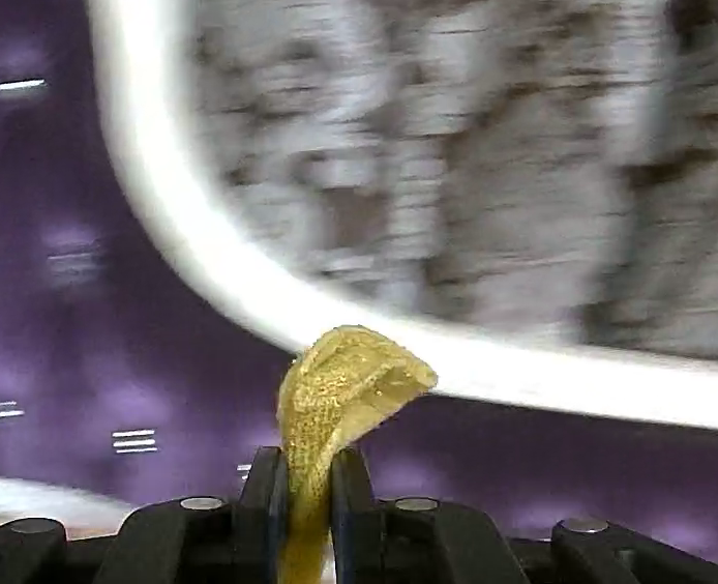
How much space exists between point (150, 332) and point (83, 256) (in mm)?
67

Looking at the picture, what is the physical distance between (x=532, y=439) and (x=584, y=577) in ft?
1.406

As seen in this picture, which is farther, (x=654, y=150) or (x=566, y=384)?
(x=566, y=384)

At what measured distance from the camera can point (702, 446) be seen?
1.601 feet

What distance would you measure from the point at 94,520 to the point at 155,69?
303mm

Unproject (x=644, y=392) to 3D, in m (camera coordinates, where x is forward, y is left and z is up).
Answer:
(0.499, -0.195, -0.068)

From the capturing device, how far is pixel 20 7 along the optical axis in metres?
0.435

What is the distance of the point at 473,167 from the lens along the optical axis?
50.0 cm

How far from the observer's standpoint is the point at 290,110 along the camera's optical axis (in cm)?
46.9

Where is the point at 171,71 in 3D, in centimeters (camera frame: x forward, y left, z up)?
(47.7, 12.1, 14.3)

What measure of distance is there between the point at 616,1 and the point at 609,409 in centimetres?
26.2

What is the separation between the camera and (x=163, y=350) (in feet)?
1.620

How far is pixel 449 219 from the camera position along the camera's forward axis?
20.46 inches

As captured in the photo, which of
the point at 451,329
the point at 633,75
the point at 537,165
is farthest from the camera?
the point at 451,329

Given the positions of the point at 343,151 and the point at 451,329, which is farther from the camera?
the point at 451,329

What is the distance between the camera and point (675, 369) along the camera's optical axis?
1.648 feet

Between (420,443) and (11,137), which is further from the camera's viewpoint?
(420,443)

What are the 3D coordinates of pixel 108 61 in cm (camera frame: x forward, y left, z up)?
(46.6, 16.1, 15.0)

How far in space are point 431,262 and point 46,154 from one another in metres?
0.268

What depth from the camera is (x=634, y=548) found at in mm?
89

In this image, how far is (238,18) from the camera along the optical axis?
0.455 metres

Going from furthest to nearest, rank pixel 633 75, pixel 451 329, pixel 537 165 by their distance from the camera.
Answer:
pixel 451 329, pixel 537 165, pixel 633 75

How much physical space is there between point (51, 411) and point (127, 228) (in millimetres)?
132
